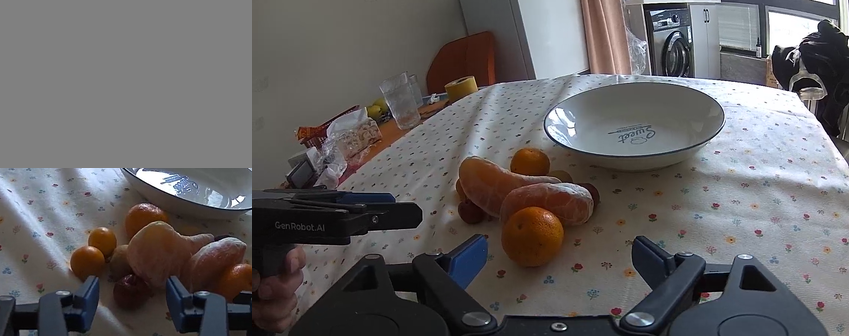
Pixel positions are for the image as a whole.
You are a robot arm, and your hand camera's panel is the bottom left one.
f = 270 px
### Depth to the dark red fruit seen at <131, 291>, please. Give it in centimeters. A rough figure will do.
approximately 18 centimeters

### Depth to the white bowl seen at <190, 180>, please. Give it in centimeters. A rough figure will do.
approximately 36 centimeters

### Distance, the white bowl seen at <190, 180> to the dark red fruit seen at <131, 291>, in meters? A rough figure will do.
approximately 0.23 meters

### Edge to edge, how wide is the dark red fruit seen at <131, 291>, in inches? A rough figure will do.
approximately 1 inch

